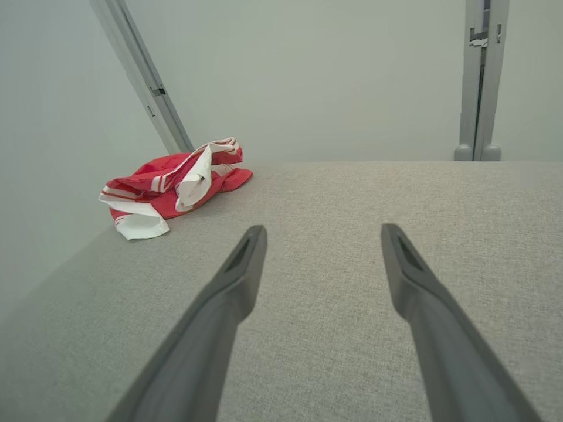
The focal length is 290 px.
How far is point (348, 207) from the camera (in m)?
0.38
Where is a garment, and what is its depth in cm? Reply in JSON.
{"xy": [158, 189], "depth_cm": 46.1}
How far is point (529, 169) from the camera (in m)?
0.39
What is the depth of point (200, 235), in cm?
41.0
